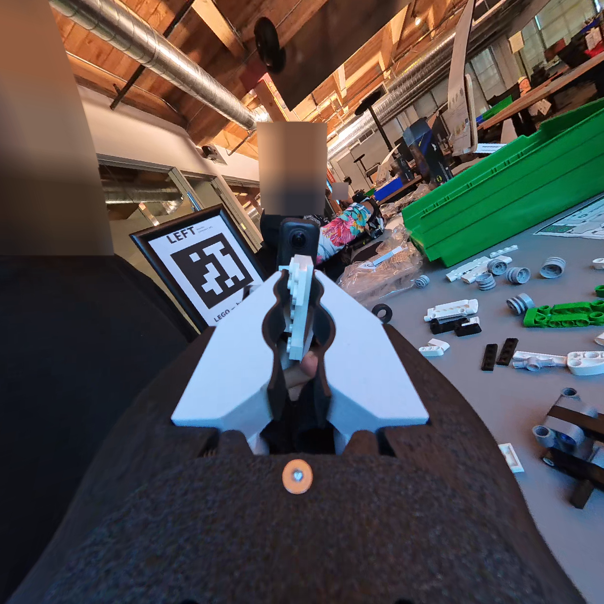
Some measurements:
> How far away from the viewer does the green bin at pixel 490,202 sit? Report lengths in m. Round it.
Around 0.37 m
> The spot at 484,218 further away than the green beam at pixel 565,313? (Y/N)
Y
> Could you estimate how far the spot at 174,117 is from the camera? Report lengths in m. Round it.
Around 3.49 m
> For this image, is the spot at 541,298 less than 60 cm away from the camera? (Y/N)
Y
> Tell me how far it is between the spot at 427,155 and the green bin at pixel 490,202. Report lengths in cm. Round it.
Around 104 cm
